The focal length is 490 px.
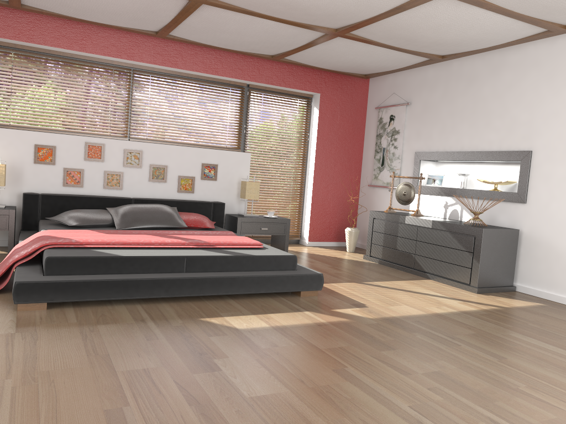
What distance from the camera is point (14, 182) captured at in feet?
16.5

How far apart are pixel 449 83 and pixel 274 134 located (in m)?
2.31

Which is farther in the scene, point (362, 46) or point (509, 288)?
point (362, 46)

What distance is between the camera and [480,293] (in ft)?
14.9

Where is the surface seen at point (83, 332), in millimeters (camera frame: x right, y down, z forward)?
(-1098, 660, 2693)

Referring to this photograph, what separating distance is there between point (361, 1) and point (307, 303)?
2367mm

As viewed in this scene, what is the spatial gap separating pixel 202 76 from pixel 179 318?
3807mm

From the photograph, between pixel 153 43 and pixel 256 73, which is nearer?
pixel 153 43

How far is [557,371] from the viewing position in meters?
2.65

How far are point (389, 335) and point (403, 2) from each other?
2569 millimetres

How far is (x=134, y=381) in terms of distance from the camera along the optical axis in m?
2.13

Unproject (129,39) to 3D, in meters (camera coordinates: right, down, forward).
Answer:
(-1.72, -1.93, 5.48)

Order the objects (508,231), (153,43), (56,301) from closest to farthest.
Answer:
(56,301) → (508,231) → (153,43)

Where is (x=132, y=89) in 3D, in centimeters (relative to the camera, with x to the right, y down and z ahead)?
(-177, -144, 576)

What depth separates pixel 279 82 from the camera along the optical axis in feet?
20.9

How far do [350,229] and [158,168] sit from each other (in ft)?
8.47

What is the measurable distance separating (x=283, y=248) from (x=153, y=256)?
277cm

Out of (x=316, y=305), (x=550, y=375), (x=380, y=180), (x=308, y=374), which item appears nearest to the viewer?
(x=308, y=374)

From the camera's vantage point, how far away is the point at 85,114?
18.3 ft

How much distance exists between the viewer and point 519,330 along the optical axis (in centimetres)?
341

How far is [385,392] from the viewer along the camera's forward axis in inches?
87.4

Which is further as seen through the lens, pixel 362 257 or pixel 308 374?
pixel 362 257

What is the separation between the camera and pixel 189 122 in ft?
19.9
